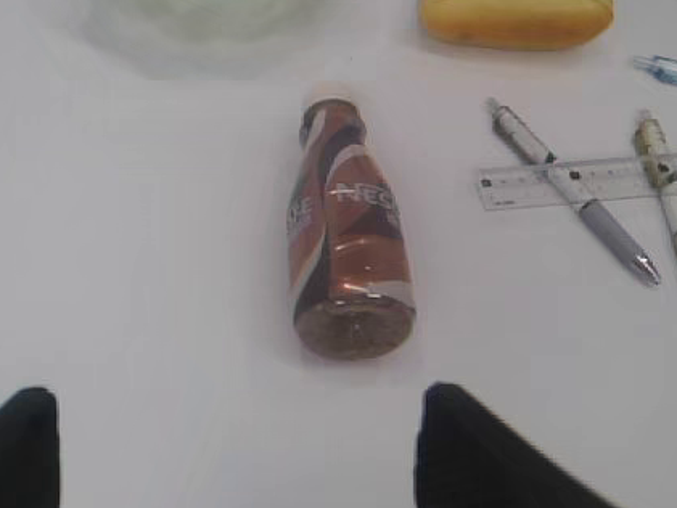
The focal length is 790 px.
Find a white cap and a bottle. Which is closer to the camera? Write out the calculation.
White cap: pixel (327, 90), depth ≈ 45.5 cm
Bottle: pixel (348, 259), depth ≈ 35.9 cm
Depths: 35.9 < 45.5
Closer: bottle
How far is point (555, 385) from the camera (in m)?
0.38
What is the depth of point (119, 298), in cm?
41.6
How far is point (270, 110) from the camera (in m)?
0.50
